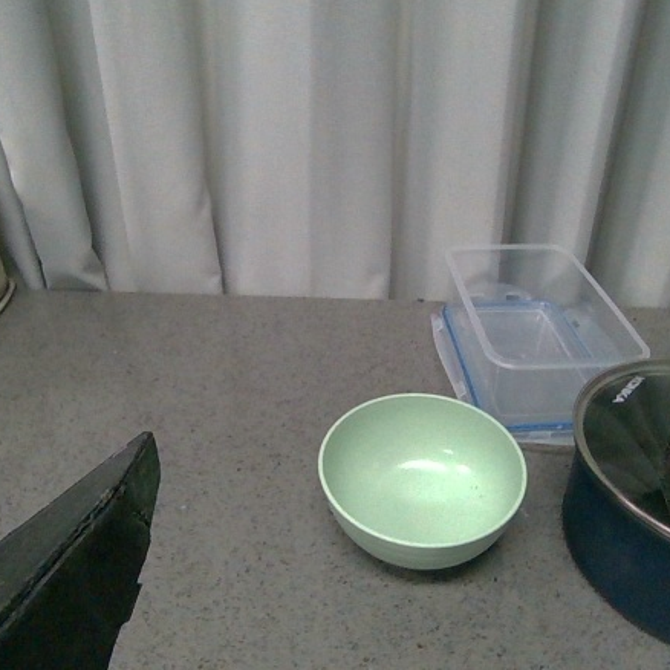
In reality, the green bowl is 12.8 centimeters wide.
